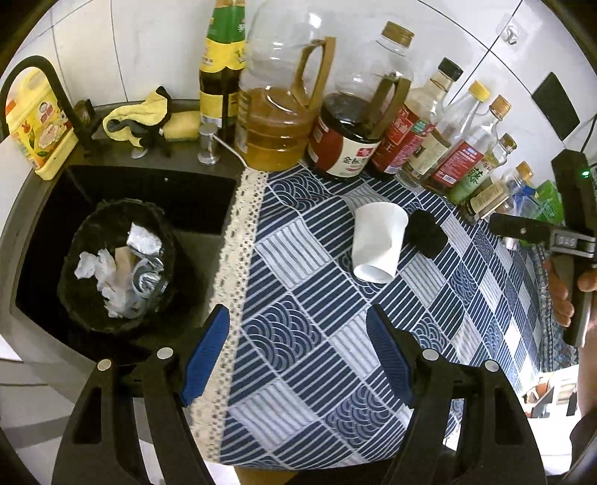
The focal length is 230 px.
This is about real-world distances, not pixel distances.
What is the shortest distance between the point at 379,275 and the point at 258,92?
26.7cm

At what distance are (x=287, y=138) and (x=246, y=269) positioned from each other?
0.580 feet

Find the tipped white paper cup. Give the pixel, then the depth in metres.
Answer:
(377, 243), 0.267 metres

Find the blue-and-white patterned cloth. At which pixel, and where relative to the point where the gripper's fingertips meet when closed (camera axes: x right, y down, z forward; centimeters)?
(310, 336), offset (1.3, 6.7, 12.6)

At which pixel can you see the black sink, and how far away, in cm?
(123, 187), 32.7 cm

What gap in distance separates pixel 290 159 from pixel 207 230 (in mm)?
241

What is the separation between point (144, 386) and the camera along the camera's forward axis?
0.053m

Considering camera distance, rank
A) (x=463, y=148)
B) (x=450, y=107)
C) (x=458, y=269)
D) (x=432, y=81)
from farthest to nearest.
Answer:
(x=458, y=269)
(x=463, y=148)
(x=450, y=107)
(x=432, y=81)

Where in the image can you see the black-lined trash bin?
[93, 321]

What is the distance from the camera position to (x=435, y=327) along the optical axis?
0.296 meters

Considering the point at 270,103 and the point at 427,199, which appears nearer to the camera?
the point at 270,103

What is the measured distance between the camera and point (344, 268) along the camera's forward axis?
0.985ft

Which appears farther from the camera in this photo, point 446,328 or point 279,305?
point 446,328

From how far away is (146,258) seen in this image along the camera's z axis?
1.031 ft

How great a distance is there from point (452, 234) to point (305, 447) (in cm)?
43.3

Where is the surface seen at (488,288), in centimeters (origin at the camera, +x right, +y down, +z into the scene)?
(39.1, 8.2, 35.3)

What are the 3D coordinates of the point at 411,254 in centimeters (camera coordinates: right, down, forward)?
(17.8, 0.8, 33.5)

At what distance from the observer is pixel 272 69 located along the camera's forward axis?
21.8 cm

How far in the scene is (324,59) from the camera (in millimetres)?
181

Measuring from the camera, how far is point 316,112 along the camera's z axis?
262mm

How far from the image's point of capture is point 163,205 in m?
0.374
